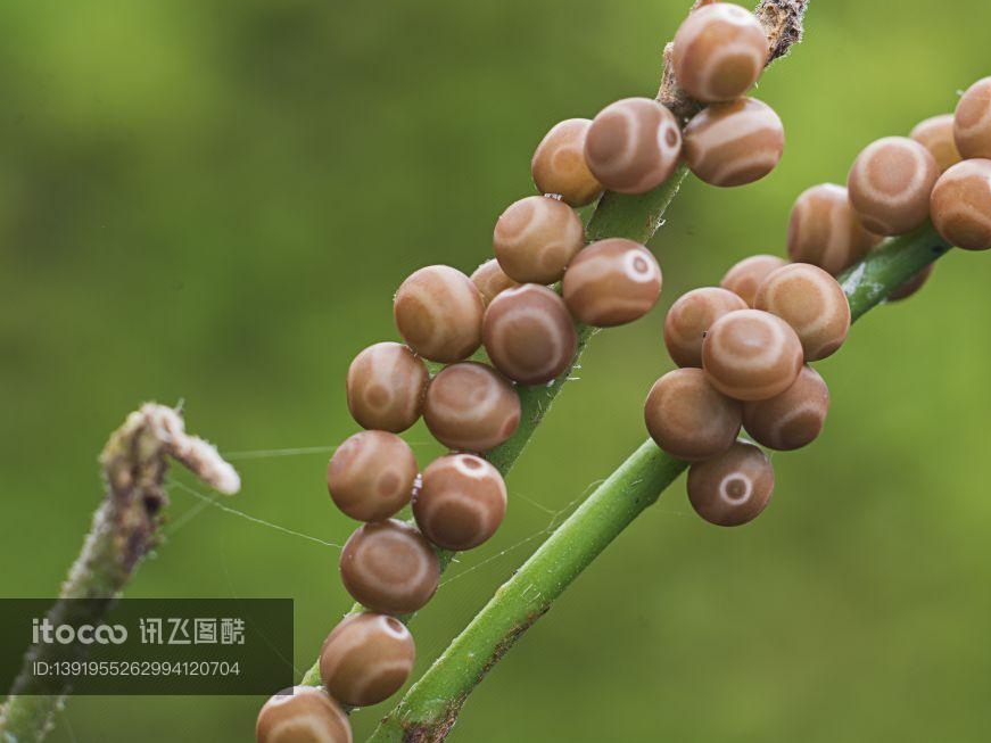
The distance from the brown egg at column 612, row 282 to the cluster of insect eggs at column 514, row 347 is 0.2 centimeters.
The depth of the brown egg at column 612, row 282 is 3.8 centimeters.
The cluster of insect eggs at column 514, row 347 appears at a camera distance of 3.9 centimeters.
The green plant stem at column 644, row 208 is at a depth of 4.0 centimeters.
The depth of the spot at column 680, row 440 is 4.0 centimeters.
